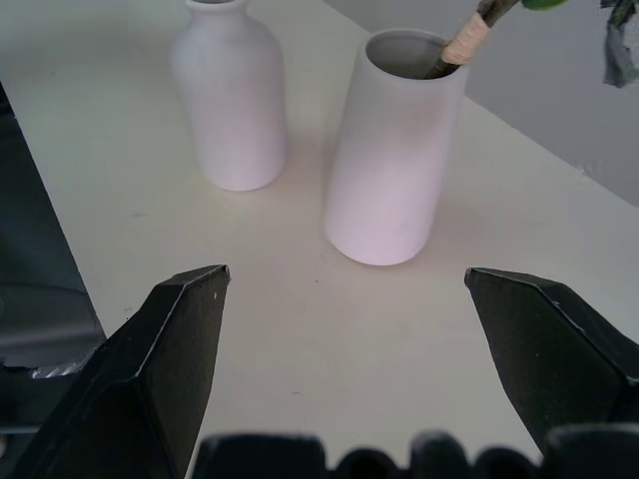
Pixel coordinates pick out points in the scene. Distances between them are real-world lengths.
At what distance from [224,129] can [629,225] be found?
1.178ft

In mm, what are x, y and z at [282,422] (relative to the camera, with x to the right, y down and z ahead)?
(-19, 108, 232)

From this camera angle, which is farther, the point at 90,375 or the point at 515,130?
the point at 515,130

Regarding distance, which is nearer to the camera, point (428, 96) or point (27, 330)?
point (428, 96)

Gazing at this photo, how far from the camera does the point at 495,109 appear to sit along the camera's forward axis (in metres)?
0.438

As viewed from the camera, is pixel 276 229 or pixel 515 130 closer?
pixel 276 229

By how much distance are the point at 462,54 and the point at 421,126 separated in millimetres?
38

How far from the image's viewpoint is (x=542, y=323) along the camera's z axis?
7.4 centimetres

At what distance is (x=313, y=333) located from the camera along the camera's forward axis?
26.8 centimetres

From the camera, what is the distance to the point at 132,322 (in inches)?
2.66

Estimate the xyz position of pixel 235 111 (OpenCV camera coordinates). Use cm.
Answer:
(-5.3, -8.6, 26.6)

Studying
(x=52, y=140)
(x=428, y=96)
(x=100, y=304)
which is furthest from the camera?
(x=52, y=140)

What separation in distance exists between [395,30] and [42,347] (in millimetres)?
484

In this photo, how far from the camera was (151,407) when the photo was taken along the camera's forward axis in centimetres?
6.0

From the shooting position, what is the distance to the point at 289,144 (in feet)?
1.245

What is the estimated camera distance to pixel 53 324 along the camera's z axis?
1.494ft

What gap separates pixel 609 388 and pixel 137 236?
0.313m

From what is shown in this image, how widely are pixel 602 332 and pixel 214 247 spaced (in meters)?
0.274

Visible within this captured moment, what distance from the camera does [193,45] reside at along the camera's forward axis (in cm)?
24.1

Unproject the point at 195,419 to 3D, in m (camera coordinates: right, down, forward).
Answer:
(-0.023, 0.035, 0.076)

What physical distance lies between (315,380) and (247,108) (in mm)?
186

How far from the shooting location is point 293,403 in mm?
239

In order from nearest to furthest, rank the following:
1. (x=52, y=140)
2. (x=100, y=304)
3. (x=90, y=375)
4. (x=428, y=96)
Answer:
(x=90, y=375) < (x=428, y=96) < (x=100, y=304) < (x=52, y=140)
